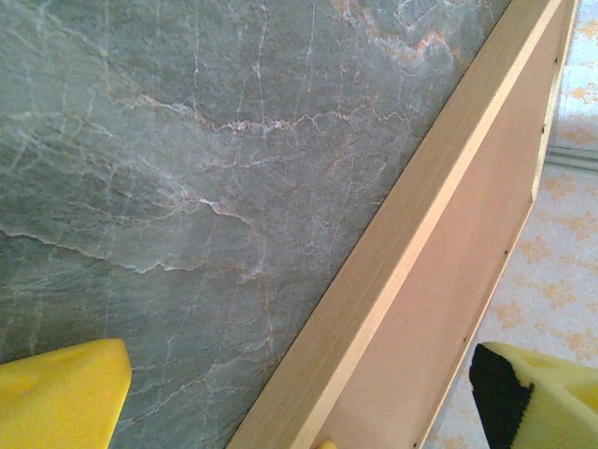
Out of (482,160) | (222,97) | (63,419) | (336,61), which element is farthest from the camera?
(482,160)

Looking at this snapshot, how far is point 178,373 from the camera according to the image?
121mm

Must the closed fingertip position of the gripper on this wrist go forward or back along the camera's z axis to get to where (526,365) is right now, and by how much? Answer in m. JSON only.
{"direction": "back", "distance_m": 0.019}

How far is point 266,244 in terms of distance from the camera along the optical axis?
0.135 m

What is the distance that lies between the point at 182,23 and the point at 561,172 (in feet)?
2.877

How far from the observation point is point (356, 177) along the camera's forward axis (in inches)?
6.70

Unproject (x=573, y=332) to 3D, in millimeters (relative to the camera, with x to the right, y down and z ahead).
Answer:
(509, 196, 665)

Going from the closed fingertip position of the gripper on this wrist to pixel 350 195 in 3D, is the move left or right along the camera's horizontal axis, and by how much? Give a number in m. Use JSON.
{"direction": "right", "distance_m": 0.025}

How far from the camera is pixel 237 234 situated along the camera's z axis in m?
0.122

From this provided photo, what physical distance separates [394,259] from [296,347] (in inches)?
2.42

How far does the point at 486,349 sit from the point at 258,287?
0.080 metres

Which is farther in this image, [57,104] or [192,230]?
[192,230]

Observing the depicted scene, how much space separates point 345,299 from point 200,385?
0.245 feet

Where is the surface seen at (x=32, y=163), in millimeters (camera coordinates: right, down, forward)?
(-52, -12, 72)

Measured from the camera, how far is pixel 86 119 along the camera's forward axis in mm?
77

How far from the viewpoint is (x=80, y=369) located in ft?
0.253

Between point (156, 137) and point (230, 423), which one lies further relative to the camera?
point (230, 423)

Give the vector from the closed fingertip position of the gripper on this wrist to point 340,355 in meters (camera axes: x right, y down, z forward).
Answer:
(0.019, 0.021, 0.063)

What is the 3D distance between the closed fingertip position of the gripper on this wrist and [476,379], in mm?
44

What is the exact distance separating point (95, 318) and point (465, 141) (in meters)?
0.190

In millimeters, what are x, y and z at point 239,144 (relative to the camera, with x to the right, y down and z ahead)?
(-17, -24, 111)

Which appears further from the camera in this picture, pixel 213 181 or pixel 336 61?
pixel 336 61

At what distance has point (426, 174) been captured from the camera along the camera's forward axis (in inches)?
7.73

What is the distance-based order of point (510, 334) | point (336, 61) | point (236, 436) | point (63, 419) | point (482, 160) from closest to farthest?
1. point (63, 419)
2. point (336, 61)
3. point (236, 436)
4. point (482, 160)
5. point (510, 334)

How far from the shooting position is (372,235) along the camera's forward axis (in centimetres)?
18.9

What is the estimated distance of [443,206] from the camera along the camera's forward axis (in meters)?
0.191

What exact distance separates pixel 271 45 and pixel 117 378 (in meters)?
0.100
